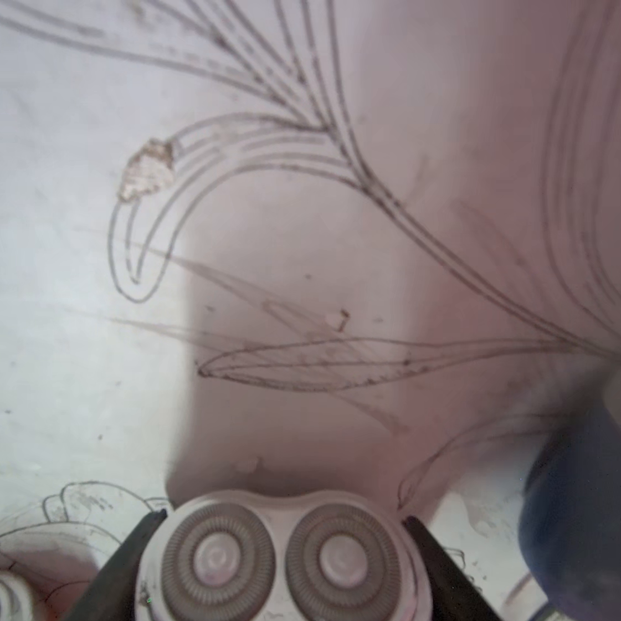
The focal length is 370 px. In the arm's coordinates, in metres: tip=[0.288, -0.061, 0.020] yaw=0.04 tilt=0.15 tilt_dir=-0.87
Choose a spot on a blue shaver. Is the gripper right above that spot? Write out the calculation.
Blue shaver: at (279, 569)
Going straight down, the gripper lands at: (280, 501)
Offset right in the image ≈ -0.003 m
Offset up in the image ≈ 0.026 m (measured in the arm's xy plane; from this camera angle, the point appears below the landing spot)
Image right, in the arm's axes = (cos(yaw), sin(yaw)) = (cos(0.04), sin(0.04)) = (0.999, 0.040)
Image up, in the arm's axes = (-sin(yaw), cos(yaw)) = (-0.040, 0.999)
Move = offset right × image right + offset up × image up = -0.003 × (0.999, 0.040) + 0.026 × (-0.040, 0.999) = (-0.004, 0.026) m
Target = tip + move = (0.288, -0.061) + (-0.004, 0.026) = (0.284, -0.035) m
Length of the move = √((-0.004)² + 0.026²) = 0.026 m
Lined up (within 0.02 m)? 0.026 ≥ 0.02, so no
